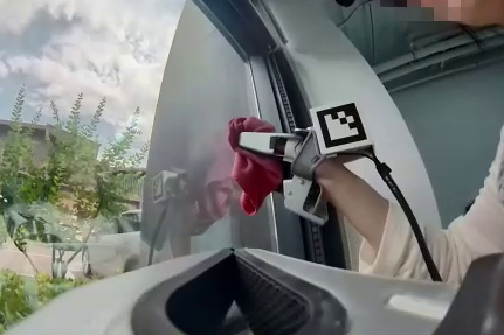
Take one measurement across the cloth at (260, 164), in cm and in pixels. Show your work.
Actual size ~ 7.9 cm
Edge pixels: (233, 167), (281, 162)
Size in the image = sqrt((281 - 233)**2 + (167 - 162)**2) = 48 px
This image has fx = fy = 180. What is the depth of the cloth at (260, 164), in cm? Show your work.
Depth = focal length * actual size / size in the image = 180 * 7.9 / 48 = 29.6 cm
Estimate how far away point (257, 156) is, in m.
0.26
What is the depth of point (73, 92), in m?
1.52
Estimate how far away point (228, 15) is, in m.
0.45
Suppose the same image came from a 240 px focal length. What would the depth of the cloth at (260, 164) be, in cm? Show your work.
Depth = focal length * actual size / size in the image = 240 * 7.9 / 48 = 39.5 cm
